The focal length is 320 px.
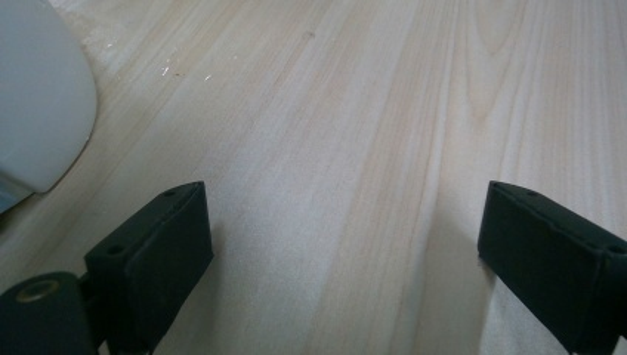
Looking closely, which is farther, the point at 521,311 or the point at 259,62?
the point at 259,62

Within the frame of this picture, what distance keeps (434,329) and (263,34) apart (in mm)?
137

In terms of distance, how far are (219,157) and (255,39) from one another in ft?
0.21

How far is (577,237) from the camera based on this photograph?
5.8 cm

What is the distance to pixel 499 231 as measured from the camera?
3.09 inches

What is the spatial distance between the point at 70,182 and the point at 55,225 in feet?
0.05

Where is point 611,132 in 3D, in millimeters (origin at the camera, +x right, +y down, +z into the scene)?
(117, -18, 125)

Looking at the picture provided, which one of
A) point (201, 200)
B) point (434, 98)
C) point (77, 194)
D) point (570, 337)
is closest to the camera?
point (570, 337)

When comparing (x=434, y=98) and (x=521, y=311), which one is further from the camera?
(x=434, y=98)

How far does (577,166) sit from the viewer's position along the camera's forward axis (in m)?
0.12

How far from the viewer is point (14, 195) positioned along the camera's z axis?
0.09 meters

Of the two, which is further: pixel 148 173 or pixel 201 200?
pixel 148 173

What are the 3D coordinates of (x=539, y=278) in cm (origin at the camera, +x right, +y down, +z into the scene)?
(4.7, 2.1, 6.7)

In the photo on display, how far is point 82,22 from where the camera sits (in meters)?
0.15

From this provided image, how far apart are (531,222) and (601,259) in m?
0.01

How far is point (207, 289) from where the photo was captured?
9.4 cm

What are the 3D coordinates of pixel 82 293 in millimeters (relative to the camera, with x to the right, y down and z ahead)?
(-41, 21, 57)

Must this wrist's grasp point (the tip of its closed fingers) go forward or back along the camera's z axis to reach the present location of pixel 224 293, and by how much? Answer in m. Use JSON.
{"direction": "back", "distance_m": 0.020}

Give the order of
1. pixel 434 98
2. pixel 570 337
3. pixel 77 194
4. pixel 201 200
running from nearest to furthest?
pixel 570 337, pixel 201 200, pixel 77 194, pixel 434 98

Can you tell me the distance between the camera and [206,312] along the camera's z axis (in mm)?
91

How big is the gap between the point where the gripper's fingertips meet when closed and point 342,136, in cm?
2.4

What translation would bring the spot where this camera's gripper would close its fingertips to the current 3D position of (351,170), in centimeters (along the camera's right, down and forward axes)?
(0.4, -1.0, 0.1)

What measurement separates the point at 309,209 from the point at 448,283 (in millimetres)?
48

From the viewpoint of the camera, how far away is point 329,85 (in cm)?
13.5

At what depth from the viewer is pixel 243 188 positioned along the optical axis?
111 mm

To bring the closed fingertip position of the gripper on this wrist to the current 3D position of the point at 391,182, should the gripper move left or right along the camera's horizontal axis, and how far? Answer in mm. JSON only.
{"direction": "right", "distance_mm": 17}

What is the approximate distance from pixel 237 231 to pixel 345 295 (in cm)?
3.9
